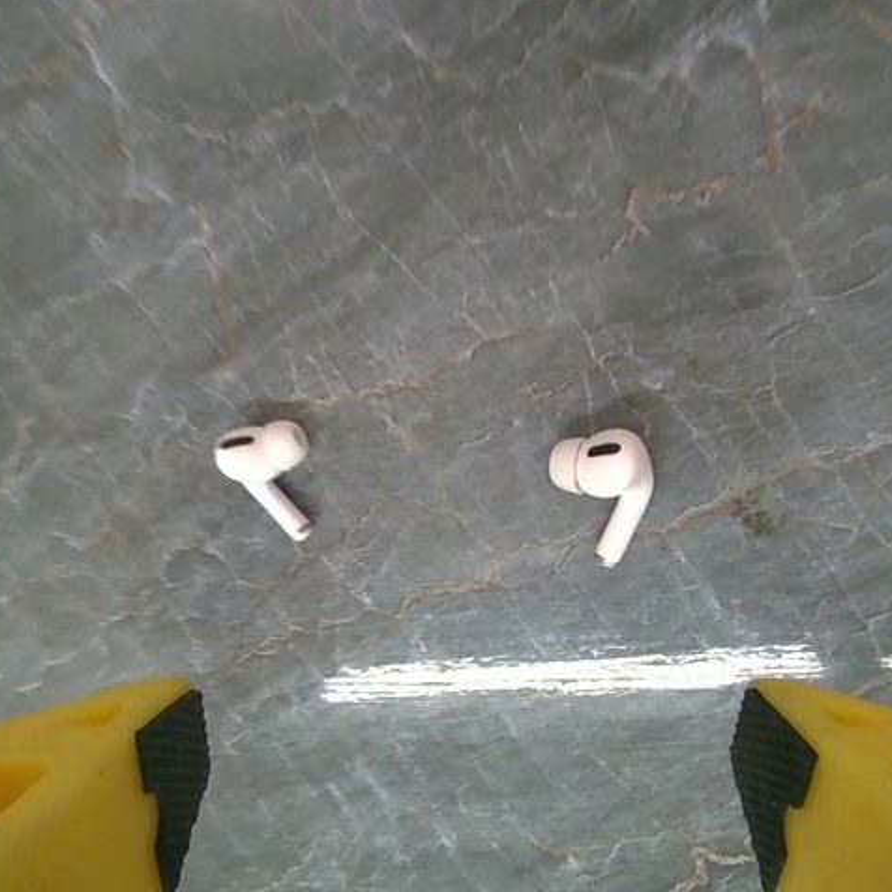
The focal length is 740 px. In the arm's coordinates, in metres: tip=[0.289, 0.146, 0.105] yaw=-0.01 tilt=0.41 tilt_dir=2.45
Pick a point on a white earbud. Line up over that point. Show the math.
White earbud: at (606, 465)
Spot straight below the gripper: (586, 513)
Gap right in the image ≈ 0.006 m
Gap up in the image ≈ 0.016 m
Image right, in the arm's axes = (cos(yaw), sin(yaw)) = (cos(-0.01), sin(-0.01)) = (1.000, -0.010)
Image up, in the arm's axes = (-sin(yaw), cos(yaw)) = (0.010, 1.000)
Move = gap right × image right + gap up × image up = 0.006 × (1.000, -0.010) + 0.016 × (0.010, 1.000) = (0.006, 0.016) m
Goal = tip + move = (0.289, 0.146) + (0.006, 0.016) = (0.295, 0.162) m
Distance to move = √(0.006² + 0.016²) = 0.017 m
Lined up before moving (within 0.02 m)? 0.017 < 0.02, so yes
